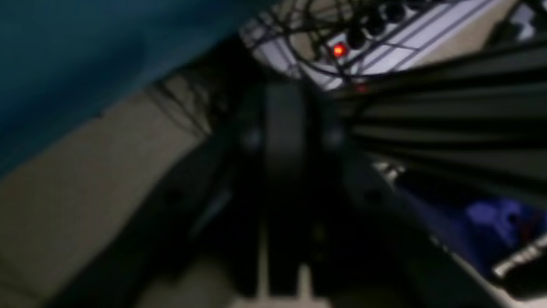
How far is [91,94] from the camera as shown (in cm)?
18.4

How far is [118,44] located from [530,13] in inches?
32.65

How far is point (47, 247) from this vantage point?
921mm

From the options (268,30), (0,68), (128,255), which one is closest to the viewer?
(128,255)

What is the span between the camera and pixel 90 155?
0.902 m

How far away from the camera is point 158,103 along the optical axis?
35.12 inches

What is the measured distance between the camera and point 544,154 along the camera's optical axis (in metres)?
0.169

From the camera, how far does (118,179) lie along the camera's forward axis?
910mm

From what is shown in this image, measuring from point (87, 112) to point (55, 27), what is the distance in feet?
0.121

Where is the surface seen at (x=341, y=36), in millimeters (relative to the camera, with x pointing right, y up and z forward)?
(113, 192, 813)

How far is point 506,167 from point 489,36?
72.7 cm

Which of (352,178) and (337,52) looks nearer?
(352,178)

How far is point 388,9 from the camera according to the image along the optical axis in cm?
81.8

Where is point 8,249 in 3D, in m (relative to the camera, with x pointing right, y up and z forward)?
(-0.485, -0.175, 0.917)

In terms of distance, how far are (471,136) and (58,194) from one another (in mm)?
853

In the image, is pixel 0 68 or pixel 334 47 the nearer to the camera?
pixel 0 68

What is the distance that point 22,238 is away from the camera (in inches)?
36.08

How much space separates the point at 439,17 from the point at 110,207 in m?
0.665

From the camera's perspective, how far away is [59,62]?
16.8 centimetres

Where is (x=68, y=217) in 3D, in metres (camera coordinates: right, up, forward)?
(-0.374, -0.116, 0.916)

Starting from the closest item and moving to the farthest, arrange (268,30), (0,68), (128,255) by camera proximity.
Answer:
(128,255), (0,68), (268,30)
